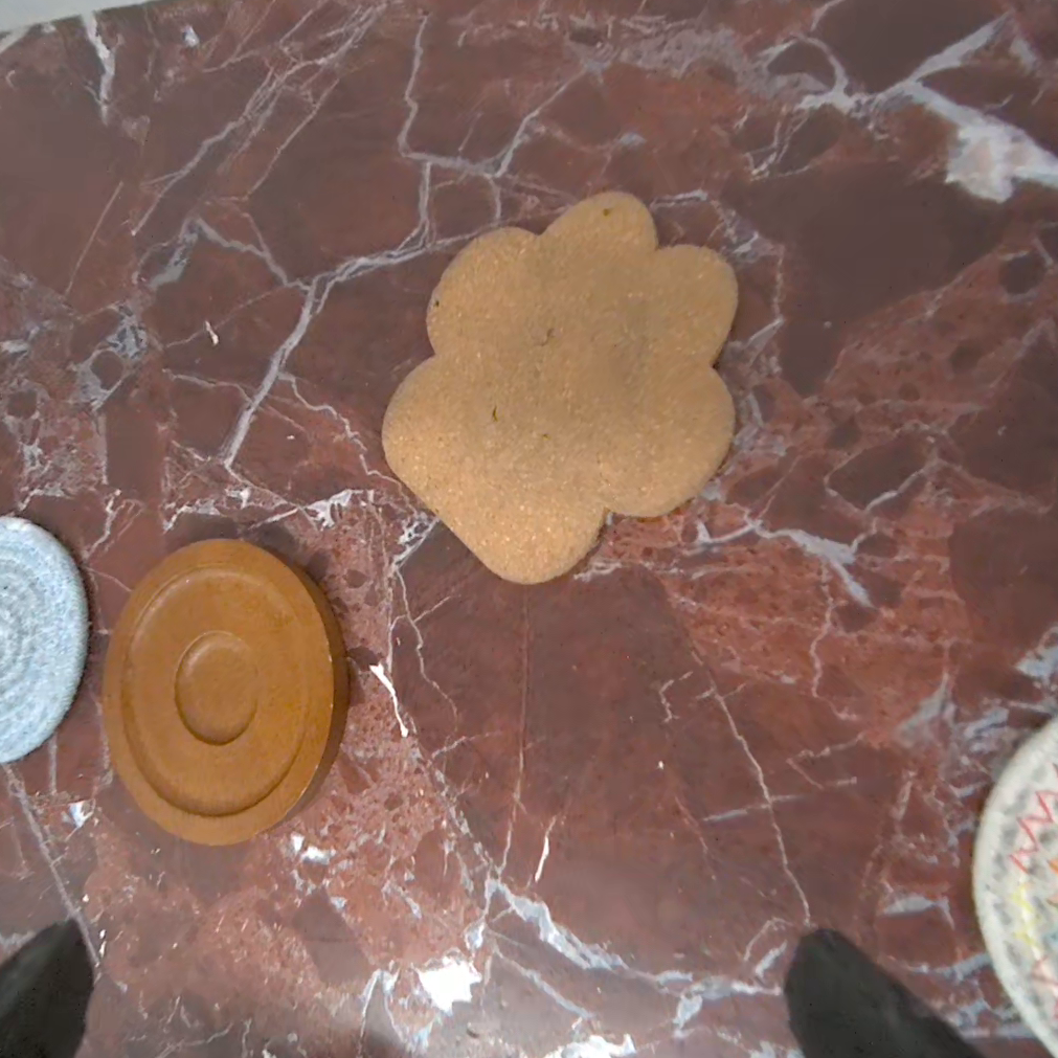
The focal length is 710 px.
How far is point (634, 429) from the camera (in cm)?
23.2
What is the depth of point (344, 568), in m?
0.273
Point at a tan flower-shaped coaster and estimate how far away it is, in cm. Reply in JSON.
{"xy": [562, 418], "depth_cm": 24.2}
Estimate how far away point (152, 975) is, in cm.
28.3
